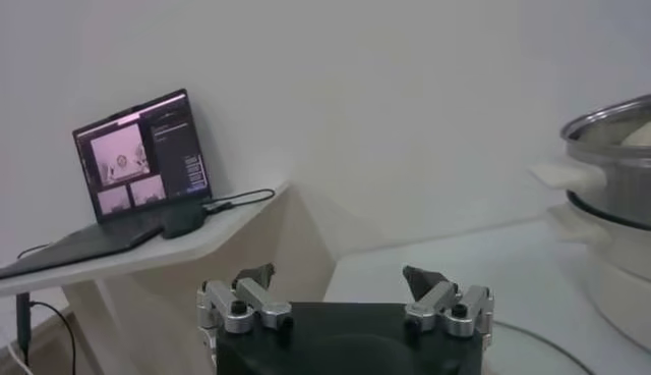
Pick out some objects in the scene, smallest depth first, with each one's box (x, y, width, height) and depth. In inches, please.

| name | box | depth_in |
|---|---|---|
| white electric steamer pot | [531, 96, 120, 254] | 12.2 |
| black laptop | [0, 90, 212, 189] | 30.9 |

